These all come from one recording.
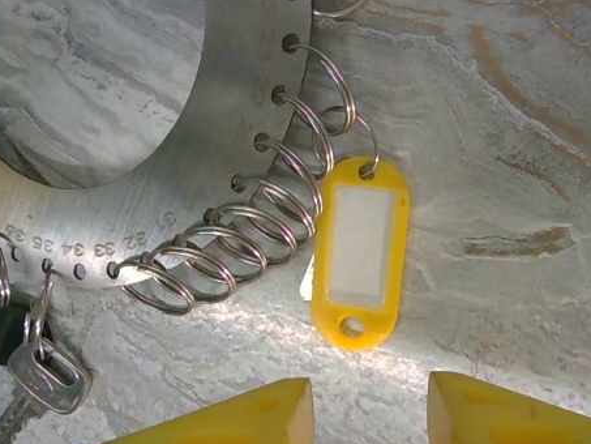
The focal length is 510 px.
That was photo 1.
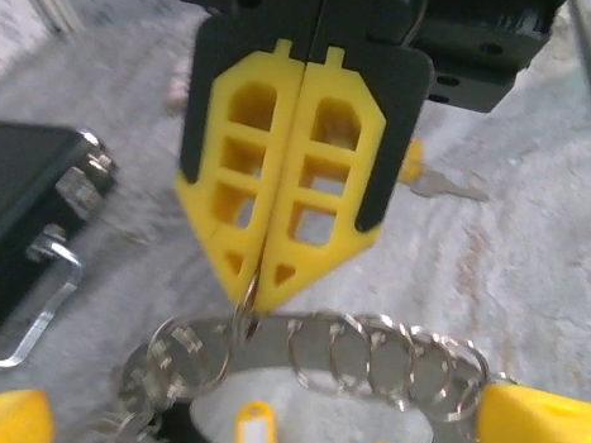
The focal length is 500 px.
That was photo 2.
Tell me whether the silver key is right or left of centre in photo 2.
right
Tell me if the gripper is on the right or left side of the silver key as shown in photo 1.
right
